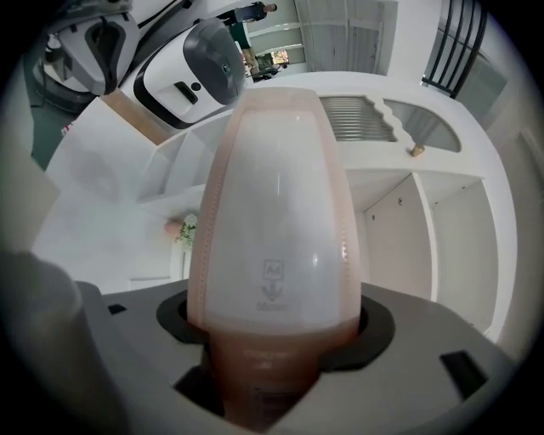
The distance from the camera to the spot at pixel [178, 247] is 507 mm.
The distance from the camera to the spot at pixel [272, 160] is 89 mm.
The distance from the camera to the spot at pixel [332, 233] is 74 mm.
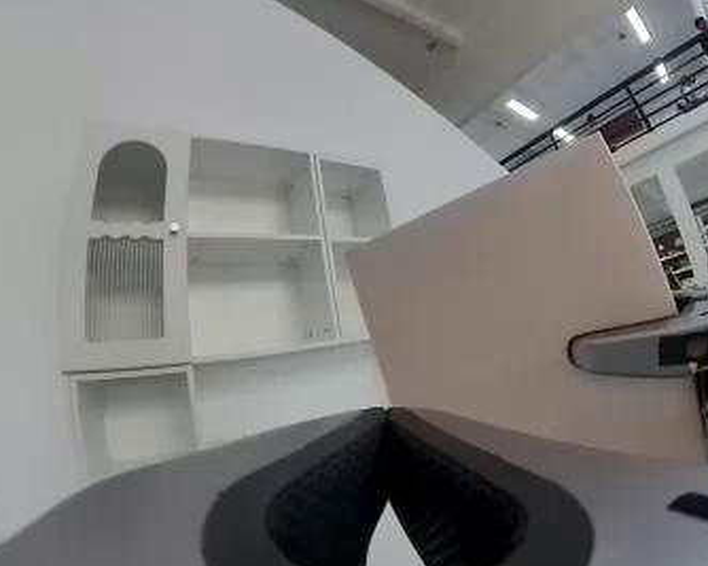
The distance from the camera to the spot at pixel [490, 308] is 220 mm.
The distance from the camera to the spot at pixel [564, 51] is 3872 mm.
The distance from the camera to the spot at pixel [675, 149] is 2458 mm.
